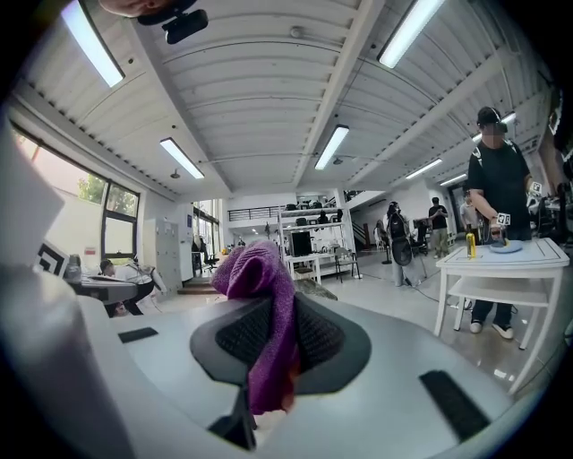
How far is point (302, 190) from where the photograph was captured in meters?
4.203

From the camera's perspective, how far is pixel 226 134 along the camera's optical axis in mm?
1918

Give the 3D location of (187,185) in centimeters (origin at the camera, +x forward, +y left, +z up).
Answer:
(328.4, 282.0, 119.9)

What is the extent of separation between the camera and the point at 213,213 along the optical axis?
4.813 m

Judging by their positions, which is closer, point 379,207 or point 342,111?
point 342,111

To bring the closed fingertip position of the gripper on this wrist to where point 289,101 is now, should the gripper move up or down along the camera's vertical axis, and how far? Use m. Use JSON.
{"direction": "up", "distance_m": 1.795}

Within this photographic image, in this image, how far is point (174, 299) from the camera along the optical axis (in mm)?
2412

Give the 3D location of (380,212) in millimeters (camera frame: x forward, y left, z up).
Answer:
(4636, -3680, 587)

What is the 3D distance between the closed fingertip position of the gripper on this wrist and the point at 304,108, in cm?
237.4

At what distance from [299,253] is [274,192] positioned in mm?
2249

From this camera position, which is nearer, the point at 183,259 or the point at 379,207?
the point at 183,259

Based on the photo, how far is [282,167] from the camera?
3.226m

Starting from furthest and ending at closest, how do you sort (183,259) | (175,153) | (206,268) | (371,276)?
(206,268)
(183,259)
(371,276)
(175,153)

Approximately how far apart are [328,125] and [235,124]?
1.544 m

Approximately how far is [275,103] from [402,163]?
391.1 centimetres

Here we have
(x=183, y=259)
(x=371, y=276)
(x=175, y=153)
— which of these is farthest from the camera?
(x=183, y=259)

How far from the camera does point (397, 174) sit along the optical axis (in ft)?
12.265

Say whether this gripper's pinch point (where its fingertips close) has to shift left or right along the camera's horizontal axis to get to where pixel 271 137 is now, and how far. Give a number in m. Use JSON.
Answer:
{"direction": "left", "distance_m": 0.258}

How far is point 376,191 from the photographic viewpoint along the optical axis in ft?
14.667

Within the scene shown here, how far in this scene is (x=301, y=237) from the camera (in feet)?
8.920

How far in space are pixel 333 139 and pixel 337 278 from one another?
3166mm

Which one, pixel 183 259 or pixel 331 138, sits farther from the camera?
pixel 183 259

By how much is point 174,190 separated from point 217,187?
1.378 meters

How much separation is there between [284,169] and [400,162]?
11.205ft

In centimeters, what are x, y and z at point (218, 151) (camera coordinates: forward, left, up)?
(229.4, 132.0, 149.0)

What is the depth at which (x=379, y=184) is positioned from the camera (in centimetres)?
431.6

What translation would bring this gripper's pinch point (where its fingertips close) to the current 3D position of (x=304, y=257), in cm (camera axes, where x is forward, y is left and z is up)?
(245.6, -36.4, -53.8)
